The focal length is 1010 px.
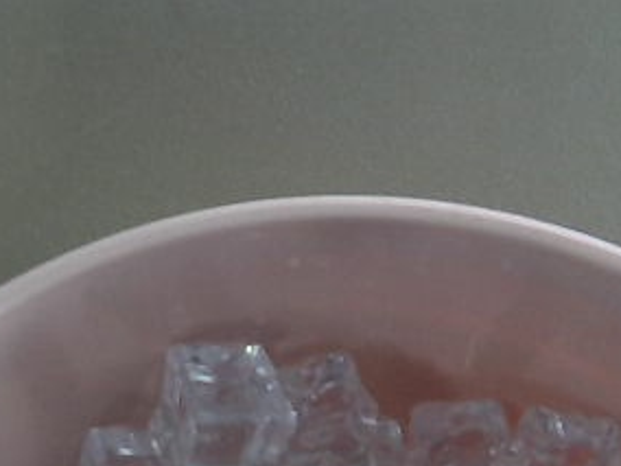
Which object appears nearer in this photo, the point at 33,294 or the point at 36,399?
the point at 33,294

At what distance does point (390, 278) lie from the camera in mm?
167

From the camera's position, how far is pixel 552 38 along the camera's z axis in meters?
0.256

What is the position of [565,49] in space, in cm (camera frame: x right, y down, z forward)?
(6.1, -4.4, 25.6)

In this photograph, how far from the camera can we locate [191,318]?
0.580 feet

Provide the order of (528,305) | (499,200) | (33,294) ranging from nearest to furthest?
(33,294) → (528,305) → (499,200)

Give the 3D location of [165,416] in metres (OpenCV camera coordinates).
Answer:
(-0.028, 0.036, 0.195)

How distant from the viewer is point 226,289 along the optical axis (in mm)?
168

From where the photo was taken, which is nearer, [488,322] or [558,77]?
[488,322]

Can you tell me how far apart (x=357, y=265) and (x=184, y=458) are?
0.060 meters

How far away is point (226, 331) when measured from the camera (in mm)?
186

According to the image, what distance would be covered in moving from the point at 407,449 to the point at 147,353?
0.180 feet

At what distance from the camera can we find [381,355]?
193 millimetres

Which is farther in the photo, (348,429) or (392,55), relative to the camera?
(392,55)

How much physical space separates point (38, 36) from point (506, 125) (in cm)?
11.9

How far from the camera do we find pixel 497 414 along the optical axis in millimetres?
196

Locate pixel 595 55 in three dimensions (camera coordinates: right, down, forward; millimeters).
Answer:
(69, -42, 255)

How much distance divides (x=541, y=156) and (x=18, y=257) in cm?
13.0

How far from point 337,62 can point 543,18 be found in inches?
2.00

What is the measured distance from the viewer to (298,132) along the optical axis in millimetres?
252

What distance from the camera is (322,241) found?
0.154m

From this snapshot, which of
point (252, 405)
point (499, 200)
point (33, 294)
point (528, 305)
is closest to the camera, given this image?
point (33, 294)
